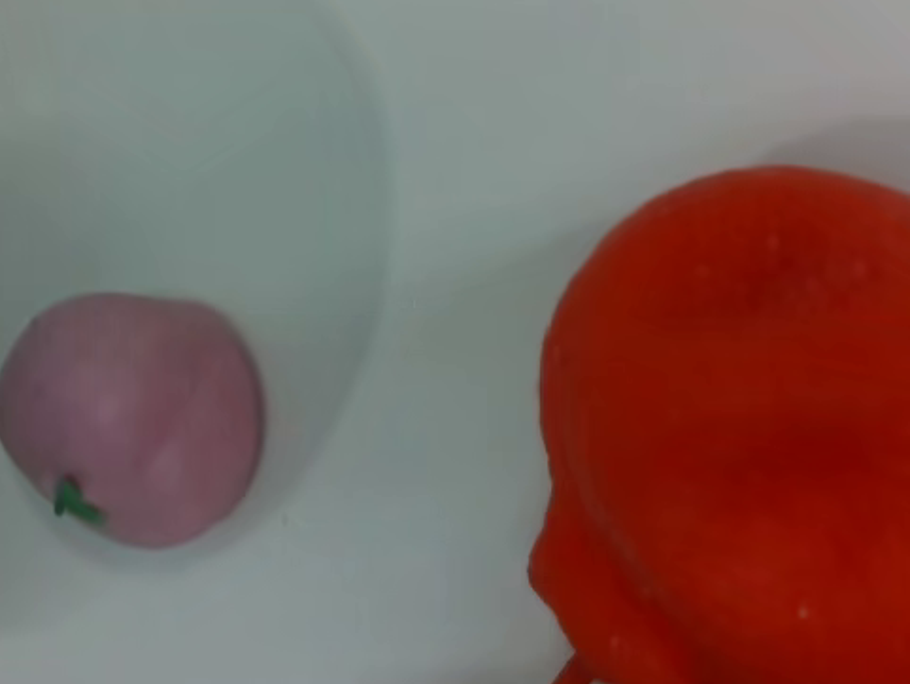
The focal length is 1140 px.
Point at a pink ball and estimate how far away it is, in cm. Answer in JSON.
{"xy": [127, 407], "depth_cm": 25.1}
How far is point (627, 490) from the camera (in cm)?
15.6
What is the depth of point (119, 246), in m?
0.322
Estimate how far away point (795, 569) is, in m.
0.146
